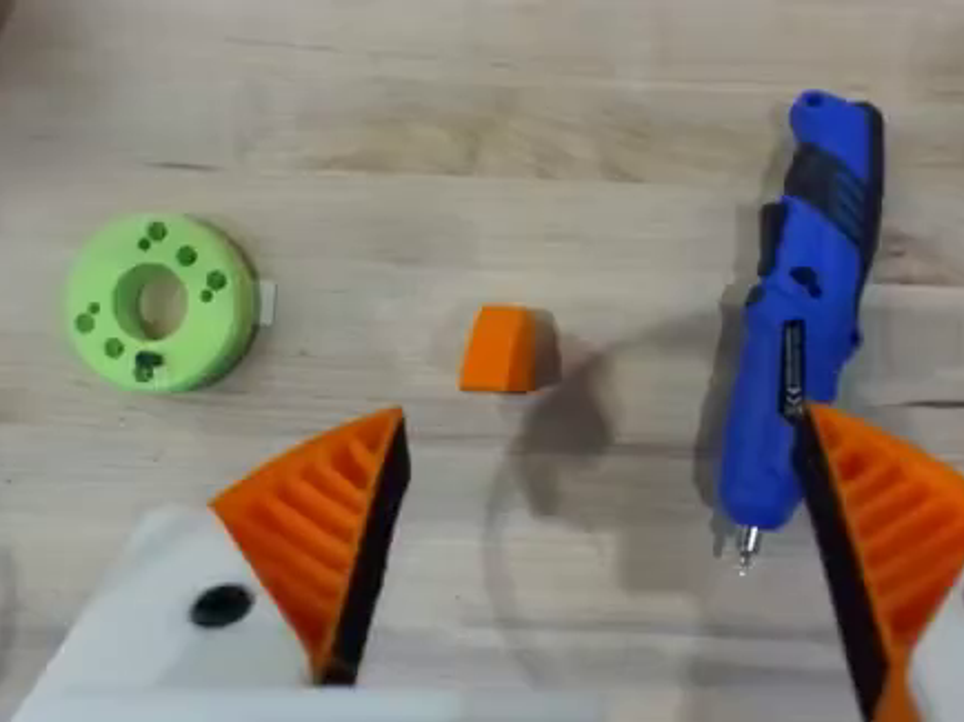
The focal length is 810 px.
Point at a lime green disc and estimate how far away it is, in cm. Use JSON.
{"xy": [152, 252], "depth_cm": 39.6}
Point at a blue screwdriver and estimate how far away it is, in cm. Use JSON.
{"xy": [825, 218], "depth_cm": 37.0}
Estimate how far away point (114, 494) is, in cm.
41.7
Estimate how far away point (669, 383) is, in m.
0.408
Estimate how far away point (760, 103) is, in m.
0.408
